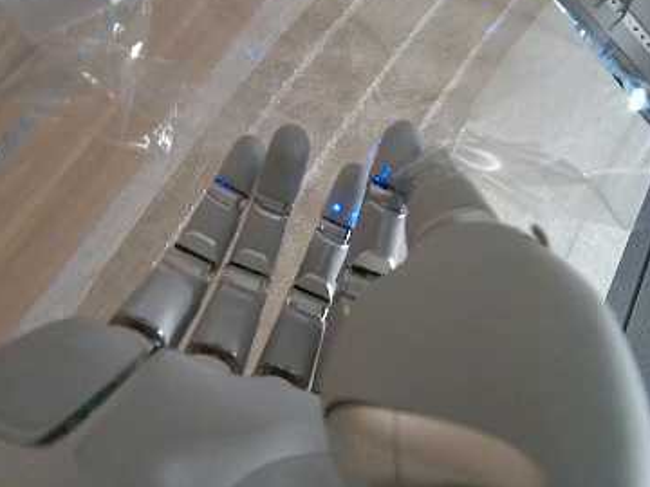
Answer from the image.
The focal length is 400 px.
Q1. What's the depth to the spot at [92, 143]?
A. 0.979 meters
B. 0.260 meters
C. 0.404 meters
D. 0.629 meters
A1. C

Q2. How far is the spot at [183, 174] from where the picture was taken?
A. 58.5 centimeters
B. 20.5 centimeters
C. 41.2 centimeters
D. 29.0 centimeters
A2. A

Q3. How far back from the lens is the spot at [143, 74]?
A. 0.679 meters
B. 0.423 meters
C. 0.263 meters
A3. B

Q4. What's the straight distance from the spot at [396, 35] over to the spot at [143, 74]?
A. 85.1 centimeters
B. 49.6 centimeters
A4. B

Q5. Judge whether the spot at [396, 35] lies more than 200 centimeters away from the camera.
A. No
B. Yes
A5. A

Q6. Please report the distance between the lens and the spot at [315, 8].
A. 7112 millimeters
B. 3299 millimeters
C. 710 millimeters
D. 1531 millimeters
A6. C

